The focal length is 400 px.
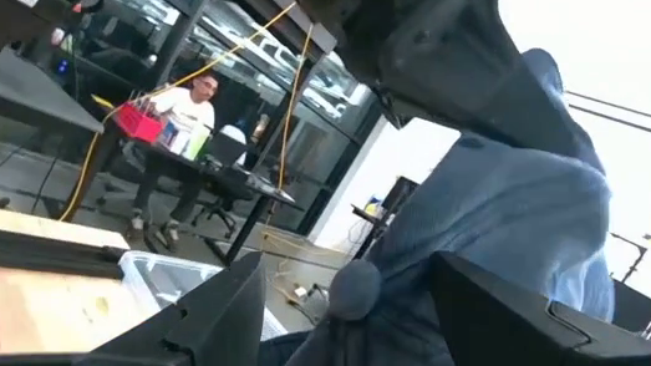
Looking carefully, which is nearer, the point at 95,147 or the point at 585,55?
the point at 95,147

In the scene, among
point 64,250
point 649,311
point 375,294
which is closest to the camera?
point 375,294

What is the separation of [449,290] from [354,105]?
5328 millimetres

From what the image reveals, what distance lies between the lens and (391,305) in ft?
0.36

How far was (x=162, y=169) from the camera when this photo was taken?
2.98 m

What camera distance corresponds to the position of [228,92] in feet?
13.50

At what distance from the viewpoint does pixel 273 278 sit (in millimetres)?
3724

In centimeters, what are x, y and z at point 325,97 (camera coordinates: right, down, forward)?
(-0.1, -103.9, 497.7)

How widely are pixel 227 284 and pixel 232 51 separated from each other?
4.18m

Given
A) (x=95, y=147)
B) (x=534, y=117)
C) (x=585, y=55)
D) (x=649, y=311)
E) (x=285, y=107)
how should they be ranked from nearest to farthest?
(x=534, y=117) < (x=95, y=147) < (x=585, y=55) < (x=649, y=311) < (x=285, y=107)

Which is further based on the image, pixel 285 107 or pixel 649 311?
pixel 285 107

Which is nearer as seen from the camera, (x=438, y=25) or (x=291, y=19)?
(x=438, y=25)

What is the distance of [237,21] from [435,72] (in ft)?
13.60

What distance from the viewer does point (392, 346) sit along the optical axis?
108 mm

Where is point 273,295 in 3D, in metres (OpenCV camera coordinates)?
(-0.440, 0.949, 3.349)

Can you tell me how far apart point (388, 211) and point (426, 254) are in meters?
3.54

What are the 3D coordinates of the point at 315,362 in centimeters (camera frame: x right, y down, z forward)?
(-0.3, 5.1, 11.2)

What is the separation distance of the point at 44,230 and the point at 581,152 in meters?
0.83

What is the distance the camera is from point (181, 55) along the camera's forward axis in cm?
369.9

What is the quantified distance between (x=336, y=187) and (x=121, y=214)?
308.4 centimetres

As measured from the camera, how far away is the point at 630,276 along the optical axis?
327.7 centimetres

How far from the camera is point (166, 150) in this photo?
2416 millimetres

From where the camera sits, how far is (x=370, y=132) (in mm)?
5492
